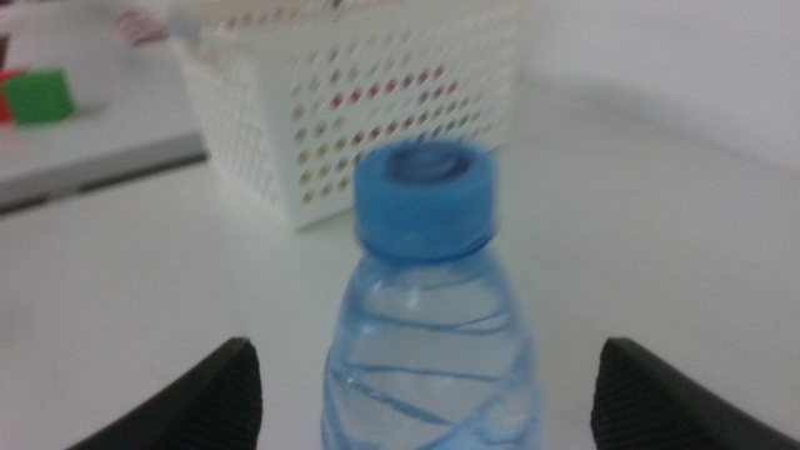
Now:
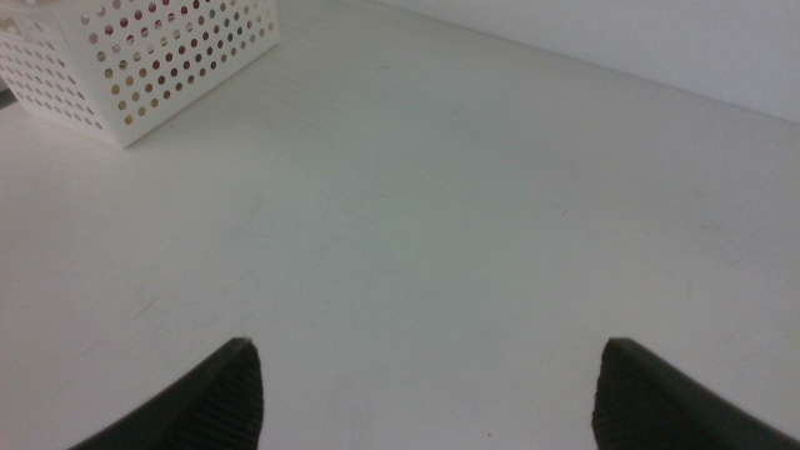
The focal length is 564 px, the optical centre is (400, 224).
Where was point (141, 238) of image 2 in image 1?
[270, 346]
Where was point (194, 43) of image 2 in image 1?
[408, 123]
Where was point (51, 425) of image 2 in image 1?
out of view
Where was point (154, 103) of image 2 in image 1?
[342, 184]
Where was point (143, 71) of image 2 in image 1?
[340, 143]
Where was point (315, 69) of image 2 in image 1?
[545, 181]
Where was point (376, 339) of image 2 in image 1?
out of view
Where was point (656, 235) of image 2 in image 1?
out of view
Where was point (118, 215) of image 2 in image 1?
[255, 307]
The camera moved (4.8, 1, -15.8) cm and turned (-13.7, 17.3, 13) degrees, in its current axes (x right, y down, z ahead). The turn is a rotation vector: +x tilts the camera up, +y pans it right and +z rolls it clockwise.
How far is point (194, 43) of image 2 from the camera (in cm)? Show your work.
Same point in image 1: (408, 123)
Lens distortion: small
Corrected for the turn = (408, 123) rotated by (13.7, -17.3, -13) degrees = (184, -13)
Disparity in y = -13 − 43 = -56 px
Pixels from centre = -13 − 224 = -237 px
Depth = (focal length × move down − pixels from centre × move ahead) / disparity = (564 × 1 − (-237) × (-15.8)) / (-56) = (564 − 3744.6) / (-56) = -3180.6 / (-56) = 56.8 cm
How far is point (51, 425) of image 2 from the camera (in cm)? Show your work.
Same point in image 1: out of view, so can't triangulate
Estimated depth ≈ 34.5 cm
